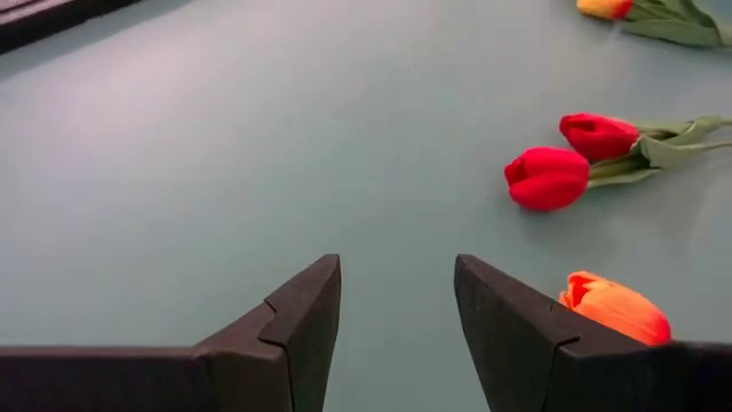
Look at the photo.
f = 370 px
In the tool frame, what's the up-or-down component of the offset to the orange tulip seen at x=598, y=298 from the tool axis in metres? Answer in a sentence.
From the hand camera's perspective, the orange tulip seen at x=598, y=298 is offset from the gripper centerline by 0.034 m down.
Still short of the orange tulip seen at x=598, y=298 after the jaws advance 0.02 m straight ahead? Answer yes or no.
Yes.
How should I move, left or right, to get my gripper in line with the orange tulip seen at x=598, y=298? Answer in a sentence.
In the photo, the orange tulip seen at x=598, y=298 is found to the right of the gripper.
